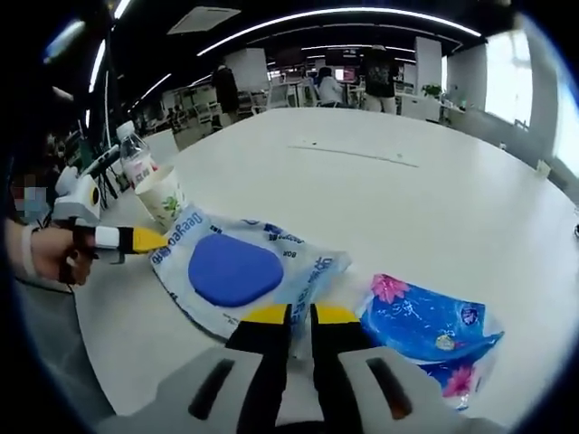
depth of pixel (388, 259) Looks like 17.4 centimetres.
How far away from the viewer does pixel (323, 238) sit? Estimated at 20.5 centimetres.
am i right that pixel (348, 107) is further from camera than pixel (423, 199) yes
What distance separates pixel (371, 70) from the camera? Looks like 169.4 centimetres.
